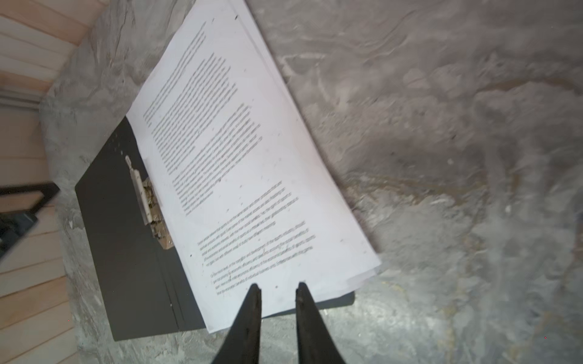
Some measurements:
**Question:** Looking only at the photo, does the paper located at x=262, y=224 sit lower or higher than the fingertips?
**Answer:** Higher

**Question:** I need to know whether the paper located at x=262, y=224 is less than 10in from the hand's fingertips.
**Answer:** Yes

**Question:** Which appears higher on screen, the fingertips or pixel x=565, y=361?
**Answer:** The fingertips

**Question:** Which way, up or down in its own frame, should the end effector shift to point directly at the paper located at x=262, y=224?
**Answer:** Down

